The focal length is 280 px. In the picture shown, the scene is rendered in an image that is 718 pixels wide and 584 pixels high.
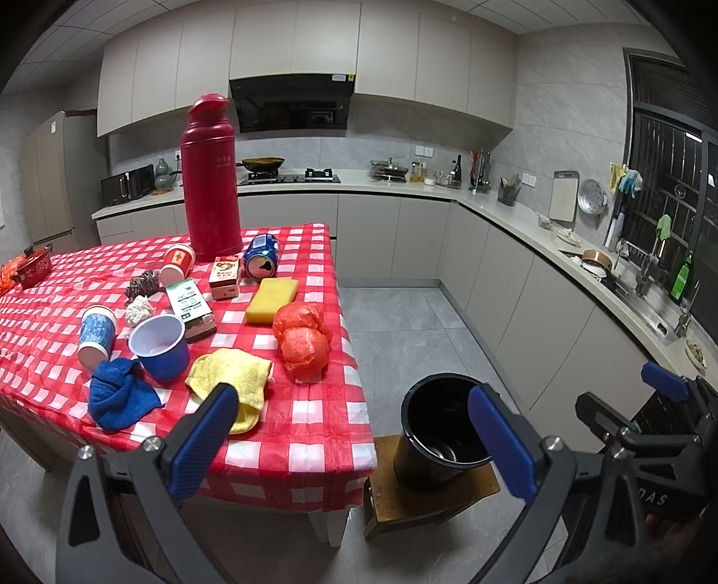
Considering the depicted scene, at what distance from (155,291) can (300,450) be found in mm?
426

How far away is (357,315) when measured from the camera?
1883 millimetres

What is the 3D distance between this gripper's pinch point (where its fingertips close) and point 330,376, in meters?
0.197

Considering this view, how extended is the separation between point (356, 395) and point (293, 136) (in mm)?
2233

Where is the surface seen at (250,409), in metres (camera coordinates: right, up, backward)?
(-0.098, -0.101, -0.244)

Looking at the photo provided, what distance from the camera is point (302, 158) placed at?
2.025 meters

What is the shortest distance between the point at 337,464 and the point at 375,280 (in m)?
1.962

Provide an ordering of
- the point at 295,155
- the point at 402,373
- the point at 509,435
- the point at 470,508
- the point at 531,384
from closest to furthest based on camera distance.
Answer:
the point at 509,435, the point at 470,508, the point at 531,384, the point at 402,373, the point at 295,155

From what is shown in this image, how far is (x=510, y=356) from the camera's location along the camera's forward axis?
1.323m

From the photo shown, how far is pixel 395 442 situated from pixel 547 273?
1.000 meters

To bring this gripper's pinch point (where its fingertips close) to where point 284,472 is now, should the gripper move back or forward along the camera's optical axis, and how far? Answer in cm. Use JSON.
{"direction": "forward", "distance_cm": 8.6}

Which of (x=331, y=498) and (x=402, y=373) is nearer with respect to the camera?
(x=331, y=498)

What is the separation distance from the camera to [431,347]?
5.414 feet

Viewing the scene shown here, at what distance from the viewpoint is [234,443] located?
232mm

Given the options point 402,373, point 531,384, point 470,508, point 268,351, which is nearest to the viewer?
point 268,351

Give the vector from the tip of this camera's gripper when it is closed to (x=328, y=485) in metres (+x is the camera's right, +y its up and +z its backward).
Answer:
(-0.021, -0.143, -0.101)

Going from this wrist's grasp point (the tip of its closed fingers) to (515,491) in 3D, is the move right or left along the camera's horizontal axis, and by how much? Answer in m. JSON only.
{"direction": "right", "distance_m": 0.054}

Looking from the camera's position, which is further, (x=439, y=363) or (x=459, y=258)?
(x=459, y=258)

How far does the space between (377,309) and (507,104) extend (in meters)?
2.049

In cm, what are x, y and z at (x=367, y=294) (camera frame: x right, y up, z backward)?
(13.7, 9.3, -211.2)

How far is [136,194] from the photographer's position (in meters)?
1.591

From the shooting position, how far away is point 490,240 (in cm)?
145.6

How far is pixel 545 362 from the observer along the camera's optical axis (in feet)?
3.422

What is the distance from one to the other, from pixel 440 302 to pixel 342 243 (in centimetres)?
89.0

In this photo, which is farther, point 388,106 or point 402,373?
point 388,106

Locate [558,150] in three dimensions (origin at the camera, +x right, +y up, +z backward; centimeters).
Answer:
(142.6, 106.8, -123.6)

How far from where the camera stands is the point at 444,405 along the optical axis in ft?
2.058
